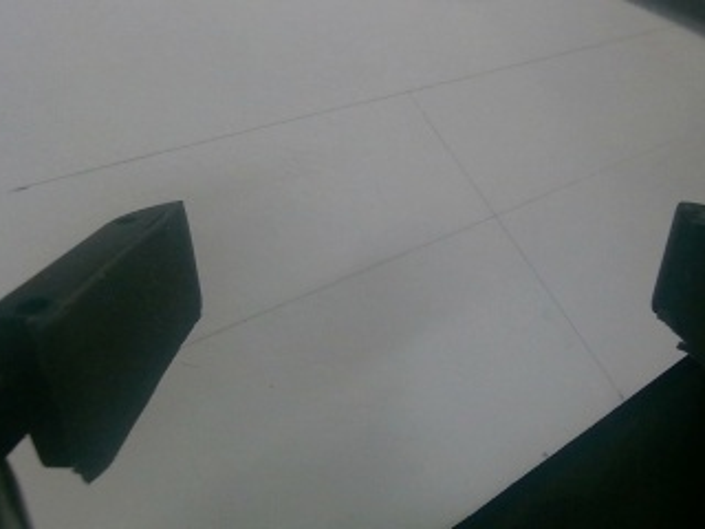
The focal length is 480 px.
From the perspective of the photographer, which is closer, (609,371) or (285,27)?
(609,371)

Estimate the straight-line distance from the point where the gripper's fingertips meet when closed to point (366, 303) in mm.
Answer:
107

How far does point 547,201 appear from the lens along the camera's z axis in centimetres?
25.6

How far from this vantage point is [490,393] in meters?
0.201

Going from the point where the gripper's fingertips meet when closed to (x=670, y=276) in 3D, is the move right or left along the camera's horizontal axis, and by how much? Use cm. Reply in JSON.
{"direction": "right", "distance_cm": 4.4}

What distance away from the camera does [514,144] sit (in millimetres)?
273

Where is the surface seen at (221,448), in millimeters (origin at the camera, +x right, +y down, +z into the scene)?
(-47, 66, 176)

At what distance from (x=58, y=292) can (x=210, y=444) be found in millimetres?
129

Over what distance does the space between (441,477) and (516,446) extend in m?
0.035

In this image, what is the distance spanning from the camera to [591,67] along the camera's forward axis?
12.54 inches

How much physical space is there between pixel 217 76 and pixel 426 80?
0.119 m

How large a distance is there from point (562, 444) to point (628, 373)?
0.172ft

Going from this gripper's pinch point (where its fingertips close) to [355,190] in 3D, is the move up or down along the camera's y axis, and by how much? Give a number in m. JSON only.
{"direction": "up", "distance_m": 0.032}

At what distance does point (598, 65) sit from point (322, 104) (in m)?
0.205

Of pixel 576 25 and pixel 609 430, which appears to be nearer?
pixel 609 430

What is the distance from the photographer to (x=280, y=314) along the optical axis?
0.203 meters

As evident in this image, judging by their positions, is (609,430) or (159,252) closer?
(159,252)

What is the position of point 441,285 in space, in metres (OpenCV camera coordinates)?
(0.042, 0.010, 0.221)

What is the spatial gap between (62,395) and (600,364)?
0.716 feet

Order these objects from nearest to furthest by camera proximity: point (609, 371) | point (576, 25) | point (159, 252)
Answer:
point (159, 252) → point (609, 371) → point (576, 25)

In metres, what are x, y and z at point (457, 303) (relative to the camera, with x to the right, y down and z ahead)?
(0.049, 0.018, 0.218)

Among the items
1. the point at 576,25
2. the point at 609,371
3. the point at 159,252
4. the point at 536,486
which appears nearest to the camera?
the point at 159,252

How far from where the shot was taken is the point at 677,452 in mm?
200

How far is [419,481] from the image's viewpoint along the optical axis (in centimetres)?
18.0

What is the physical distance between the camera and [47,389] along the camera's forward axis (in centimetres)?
5.9

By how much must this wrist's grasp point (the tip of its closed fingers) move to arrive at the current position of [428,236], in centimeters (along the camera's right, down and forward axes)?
(2.3, -0.9, 12.6)

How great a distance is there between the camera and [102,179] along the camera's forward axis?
219mm
